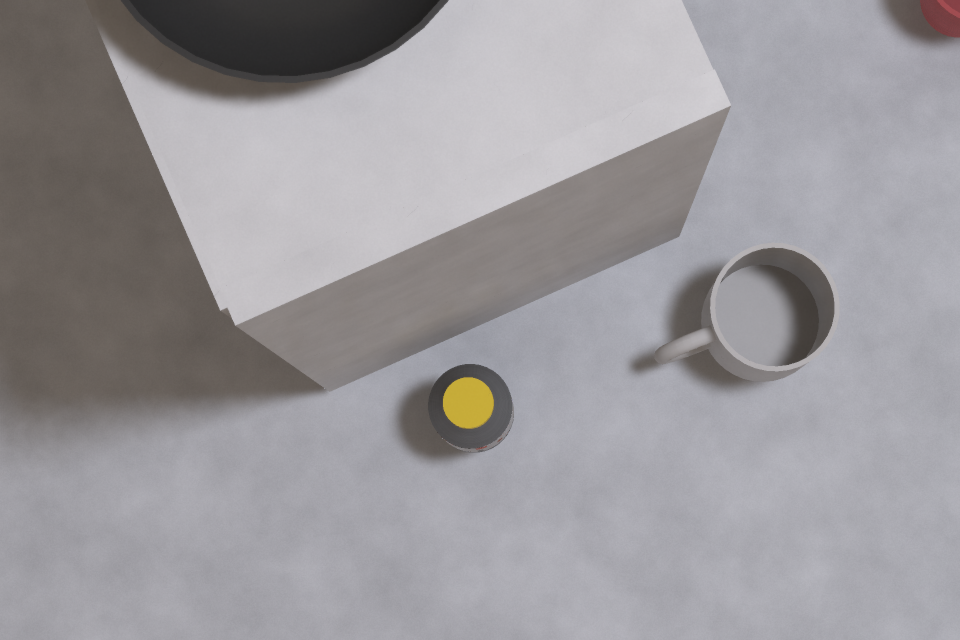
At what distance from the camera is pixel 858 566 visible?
1654mm

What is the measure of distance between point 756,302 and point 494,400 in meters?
0.200

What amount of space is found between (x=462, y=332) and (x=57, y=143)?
0.288 metres

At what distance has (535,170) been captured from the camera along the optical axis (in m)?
1.180

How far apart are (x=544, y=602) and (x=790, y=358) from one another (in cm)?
21.8

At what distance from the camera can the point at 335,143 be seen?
1.184 m

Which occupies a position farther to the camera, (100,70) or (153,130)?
(100,70)

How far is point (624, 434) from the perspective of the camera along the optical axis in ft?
5.462

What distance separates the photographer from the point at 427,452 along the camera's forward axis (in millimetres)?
1667

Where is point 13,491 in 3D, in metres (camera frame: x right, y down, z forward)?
(-0.296, 0.109, 1.673)

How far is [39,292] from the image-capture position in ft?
5.523

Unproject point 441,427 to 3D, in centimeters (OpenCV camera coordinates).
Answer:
(-2.3, 6.5, 158.2)

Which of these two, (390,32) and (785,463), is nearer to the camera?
(390,32)

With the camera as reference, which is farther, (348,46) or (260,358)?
(260,358)

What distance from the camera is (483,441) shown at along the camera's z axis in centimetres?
158.4

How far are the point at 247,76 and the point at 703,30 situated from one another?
23.78 inches

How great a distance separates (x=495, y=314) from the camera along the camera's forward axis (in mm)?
1649
